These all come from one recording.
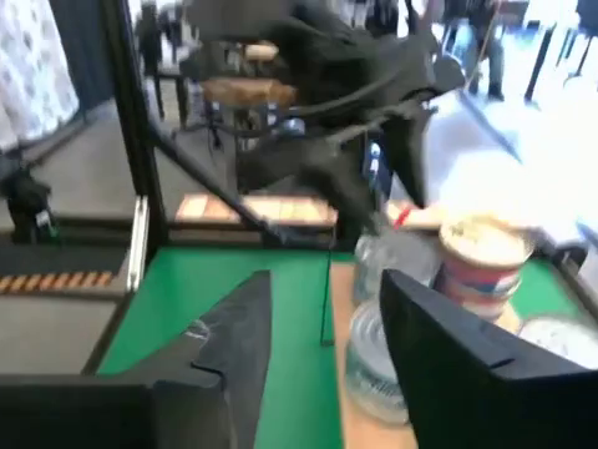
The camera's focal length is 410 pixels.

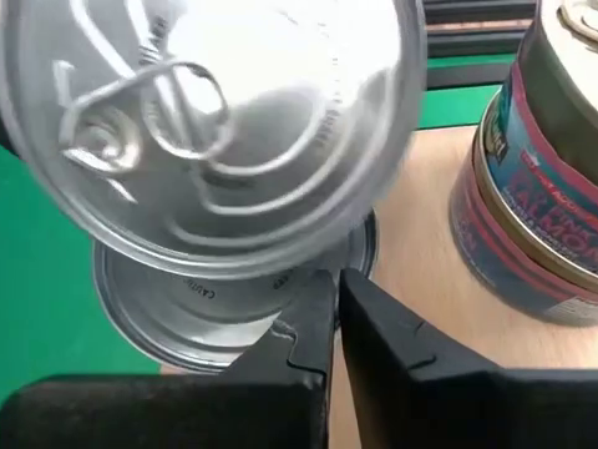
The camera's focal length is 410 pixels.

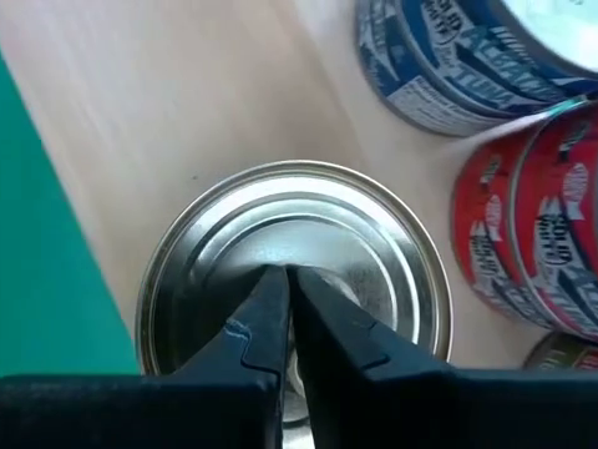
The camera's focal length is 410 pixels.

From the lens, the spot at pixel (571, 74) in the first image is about 4259mm away.
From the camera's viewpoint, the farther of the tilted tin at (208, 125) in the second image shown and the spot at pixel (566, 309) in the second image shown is the spot at pixel (566, 309) in the second image shown.
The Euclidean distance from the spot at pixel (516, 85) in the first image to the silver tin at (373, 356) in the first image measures 4940mm.
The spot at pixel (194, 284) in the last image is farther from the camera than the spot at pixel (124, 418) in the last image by 77mm.
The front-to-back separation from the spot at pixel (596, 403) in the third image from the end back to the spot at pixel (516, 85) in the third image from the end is 4338mm.
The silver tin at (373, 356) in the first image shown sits 313mm from the camera.
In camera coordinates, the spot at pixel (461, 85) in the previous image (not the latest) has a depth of 389mm.
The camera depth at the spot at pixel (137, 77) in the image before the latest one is 84mm.
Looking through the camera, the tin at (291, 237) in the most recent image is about 115mm away.
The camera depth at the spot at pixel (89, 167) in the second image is 87mm.
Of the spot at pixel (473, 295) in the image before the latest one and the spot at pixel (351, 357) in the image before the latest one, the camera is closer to the spot at pixel (351, 357) in the image before the latest one.
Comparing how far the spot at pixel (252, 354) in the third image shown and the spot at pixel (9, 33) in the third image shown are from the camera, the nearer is the spot at pixel (252, 354) in the third image shown.
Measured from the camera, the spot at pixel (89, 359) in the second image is 286mm away.
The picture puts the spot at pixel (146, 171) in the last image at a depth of 136mm.
